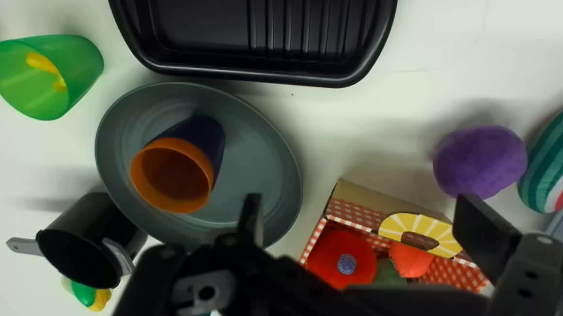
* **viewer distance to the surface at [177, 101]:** 397 mm.
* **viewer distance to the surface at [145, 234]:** 508 mm.
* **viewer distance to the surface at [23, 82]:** 363 mm.
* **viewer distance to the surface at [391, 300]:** 91 mm.
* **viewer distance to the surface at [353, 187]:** 418 mm.
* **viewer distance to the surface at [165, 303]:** 90 mm.
